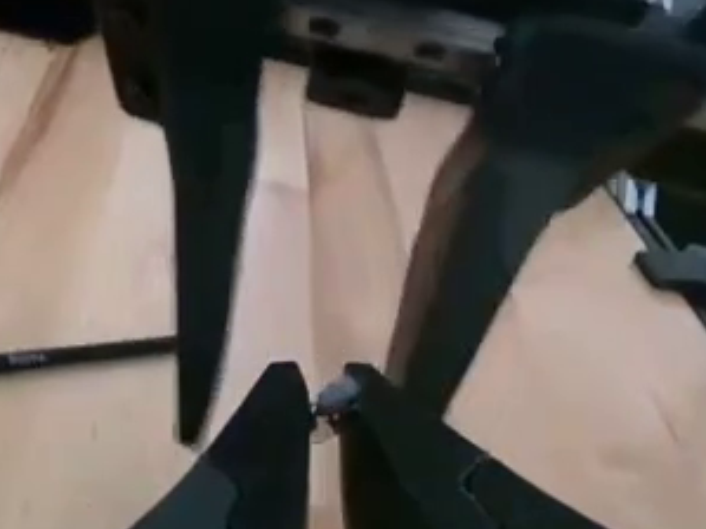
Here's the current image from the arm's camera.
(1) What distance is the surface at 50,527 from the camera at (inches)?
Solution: I'd estimate 7.6 inches.
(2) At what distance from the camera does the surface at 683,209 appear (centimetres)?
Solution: Its depth is about 59.7 centimetres.
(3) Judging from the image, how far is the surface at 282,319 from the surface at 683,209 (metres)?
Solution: Straight line: 0.409 metres.
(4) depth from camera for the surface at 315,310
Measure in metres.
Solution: 0.306 metres from the camera.
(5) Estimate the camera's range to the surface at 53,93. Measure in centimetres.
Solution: It's 38.4 centimetres away.
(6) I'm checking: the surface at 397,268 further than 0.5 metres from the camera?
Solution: No
